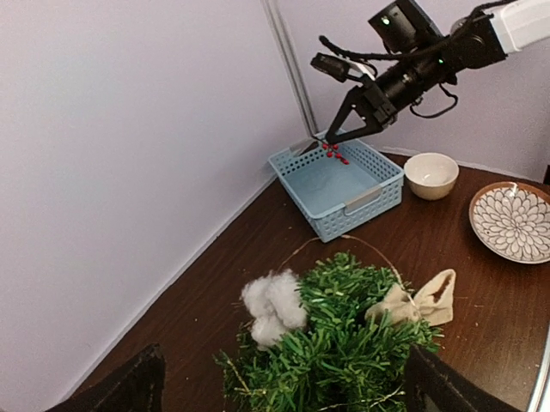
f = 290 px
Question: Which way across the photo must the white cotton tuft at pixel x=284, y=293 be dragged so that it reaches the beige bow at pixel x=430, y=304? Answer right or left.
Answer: Right.

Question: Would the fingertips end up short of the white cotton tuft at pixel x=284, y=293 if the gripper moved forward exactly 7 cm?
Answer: Yes.

